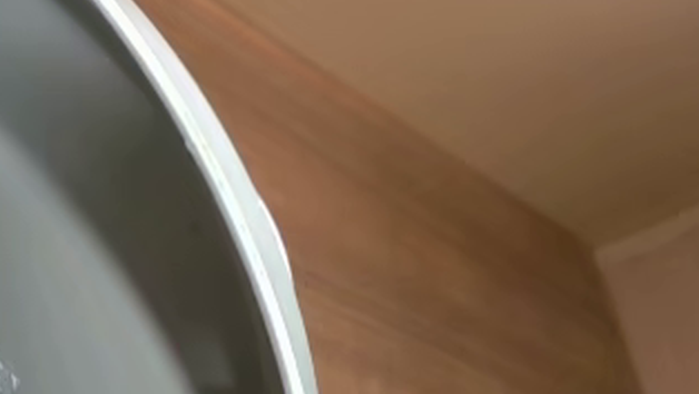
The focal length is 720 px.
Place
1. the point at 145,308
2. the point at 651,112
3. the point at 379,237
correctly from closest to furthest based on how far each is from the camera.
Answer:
1. the point at 145,308
2. the point at 379,237
3. the point at 651,112

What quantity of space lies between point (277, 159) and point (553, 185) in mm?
419

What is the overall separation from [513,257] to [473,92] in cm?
18.4

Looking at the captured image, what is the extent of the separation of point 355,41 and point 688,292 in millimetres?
543

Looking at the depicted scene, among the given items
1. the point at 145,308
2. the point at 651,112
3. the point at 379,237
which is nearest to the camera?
the point at 145,308

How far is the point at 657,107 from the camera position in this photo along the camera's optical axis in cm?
74.3

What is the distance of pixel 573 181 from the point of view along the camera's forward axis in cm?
83.9

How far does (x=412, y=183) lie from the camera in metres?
0.677

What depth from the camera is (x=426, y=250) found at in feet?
2.082

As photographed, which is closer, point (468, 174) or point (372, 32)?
point (372, 32)

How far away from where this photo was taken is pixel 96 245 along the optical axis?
0.125m

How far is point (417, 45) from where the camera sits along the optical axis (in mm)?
635

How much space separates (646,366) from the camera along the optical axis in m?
0.889

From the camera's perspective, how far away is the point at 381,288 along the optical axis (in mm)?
556

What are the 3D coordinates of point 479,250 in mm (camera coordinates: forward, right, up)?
(713, 126, -51)

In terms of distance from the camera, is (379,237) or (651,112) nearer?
(379,237)

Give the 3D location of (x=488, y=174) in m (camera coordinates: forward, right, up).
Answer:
(0.809, 0.153, 0.026)

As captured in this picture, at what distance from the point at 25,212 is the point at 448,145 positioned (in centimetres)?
65.4

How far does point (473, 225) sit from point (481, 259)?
0.037 m

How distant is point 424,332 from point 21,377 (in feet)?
1.497

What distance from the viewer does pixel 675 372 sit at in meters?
0.869

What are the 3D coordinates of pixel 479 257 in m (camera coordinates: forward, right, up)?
(0.705, 0.124, -0.057)

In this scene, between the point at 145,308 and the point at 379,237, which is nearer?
the point at 145,308
